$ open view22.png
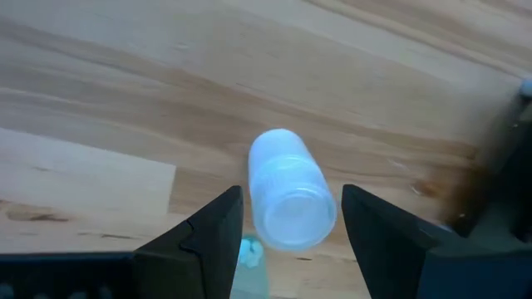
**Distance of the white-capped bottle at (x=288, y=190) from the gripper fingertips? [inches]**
0.5 in.

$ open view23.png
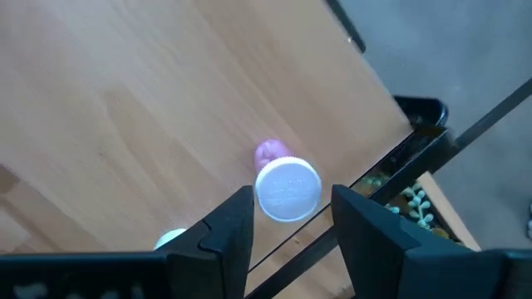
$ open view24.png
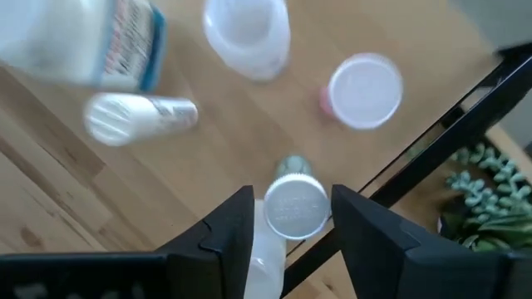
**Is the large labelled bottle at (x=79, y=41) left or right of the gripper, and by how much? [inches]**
Left 3.2 in.

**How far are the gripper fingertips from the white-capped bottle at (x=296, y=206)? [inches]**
0.2 in.

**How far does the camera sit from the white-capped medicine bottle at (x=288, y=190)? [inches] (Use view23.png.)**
4.1 in.

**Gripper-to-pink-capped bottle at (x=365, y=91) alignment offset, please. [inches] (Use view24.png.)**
Right 0.9 in; up 1.6 in.

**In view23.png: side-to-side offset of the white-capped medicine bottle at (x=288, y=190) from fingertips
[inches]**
Left 0.2 in.

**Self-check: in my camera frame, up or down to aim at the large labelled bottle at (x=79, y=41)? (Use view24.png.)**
Up.

